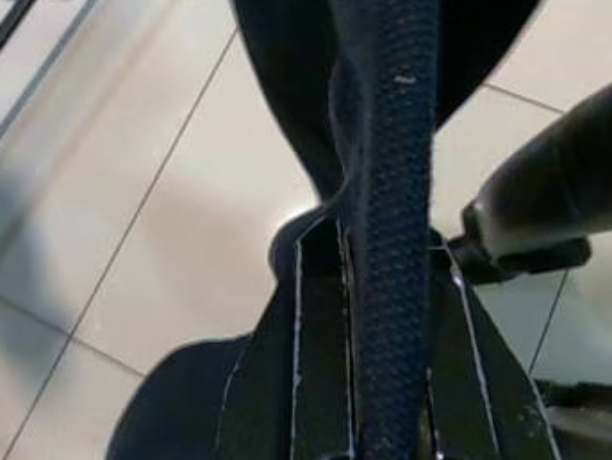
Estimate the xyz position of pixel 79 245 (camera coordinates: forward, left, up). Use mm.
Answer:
(1032, 319, -20)

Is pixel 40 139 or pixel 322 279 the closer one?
pixel 322 279

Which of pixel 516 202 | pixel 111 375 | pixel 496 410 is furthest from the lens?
pixel 111 375

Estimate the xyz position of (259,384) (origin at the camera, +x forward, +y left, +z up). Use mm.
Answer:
(78, 5, -16)

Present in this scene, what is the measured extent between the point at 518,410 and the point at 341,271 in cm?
2.3

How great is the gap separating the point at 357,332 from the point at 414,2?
3.6 cm

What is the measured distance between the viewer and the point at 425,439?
0.229ft

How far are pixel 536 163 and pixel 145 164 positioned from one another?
660 mm

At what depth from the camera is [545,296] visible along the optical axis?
3.022 ft

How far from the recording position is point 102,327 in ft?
3.29

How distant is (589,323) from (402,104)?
90.6 centimetres

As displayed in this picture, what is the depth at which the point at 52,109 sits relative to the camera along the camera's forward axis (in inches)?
42.88

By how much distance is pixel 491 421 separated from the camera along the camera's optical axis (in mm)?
71

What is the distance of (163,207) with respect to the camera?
3.380ft

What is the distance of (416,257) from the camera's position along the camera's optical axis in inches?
2.94

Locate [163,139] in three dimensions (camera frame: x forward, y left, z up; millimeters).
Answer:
(1053, 208, 132)

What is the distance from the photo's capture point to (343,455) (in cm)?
7.0

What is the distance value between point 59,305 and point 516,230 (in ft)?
2.19

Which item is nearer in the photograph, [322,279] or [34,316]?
[322,279]

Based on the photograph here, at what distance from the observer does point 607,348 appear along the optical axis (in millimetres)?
897

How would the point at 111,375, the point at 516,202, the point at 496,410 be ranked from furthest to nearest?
the point at 111,375 → the point at 516,202 → the point at 496,410

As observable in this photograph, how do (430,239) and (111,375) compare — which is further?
(111,375)

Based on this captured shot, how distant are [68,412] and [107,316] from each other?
13.1 cm
